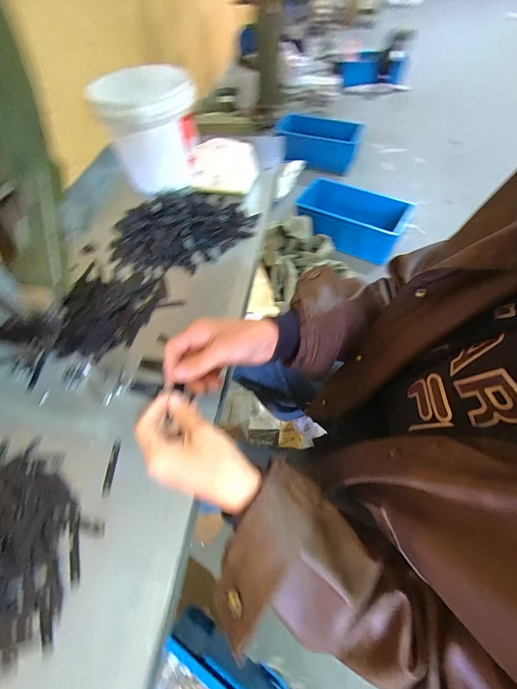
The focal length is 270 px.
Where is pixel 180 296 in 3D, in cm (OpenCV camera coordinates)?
(-12.5, -7.6, 43.4)

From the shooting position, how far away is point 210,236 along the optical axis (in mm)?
493

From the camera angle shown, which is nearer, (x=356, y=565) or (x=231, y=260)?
(x=356, y=565)

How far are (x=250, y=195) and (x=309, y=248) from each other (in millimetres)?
940

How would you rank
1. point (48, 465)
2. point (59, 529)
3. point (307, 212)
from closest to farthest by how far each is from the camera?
point (59, 529), point (48, 465), point (307, 212)

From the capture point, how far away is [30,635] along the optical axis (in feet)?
0.793

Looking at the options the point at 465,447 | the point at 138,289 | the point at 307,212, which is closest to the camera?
the point at 465,447

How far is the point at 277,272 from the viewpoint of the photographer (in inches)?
53.69

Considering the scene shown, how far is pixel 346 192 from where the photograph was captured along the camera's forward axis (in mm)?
1620

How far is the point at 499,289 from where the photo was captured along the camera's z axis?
0.186 meters

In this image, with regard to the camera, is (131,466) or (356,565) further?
(131,466)

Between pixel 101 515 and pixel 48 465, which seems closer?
pixel 101 515

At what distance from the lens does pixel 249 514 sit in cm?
20.1

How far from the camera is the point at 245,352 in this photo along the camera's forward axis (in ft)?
0.882

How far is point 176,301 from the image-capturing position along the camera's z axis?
0.427 meters

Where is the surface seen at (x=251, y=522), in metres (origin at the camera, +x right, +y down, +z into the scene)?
(-0.005, 0.129, 0.197)

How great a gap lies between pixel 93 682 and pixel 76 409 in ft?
0.814

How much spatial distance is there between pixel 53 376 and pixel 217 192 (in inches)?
17.61

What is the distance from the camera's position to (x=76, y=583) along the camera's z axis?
256 mm

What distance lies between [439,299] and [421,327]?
0.026 m

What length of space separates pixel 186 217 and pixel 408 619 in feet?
1.922

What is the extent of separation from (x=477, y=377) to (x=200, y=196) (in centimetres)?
55.3

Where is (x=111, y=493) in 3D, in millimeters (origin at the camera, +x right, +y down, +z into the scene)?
(-159, 161, 294)
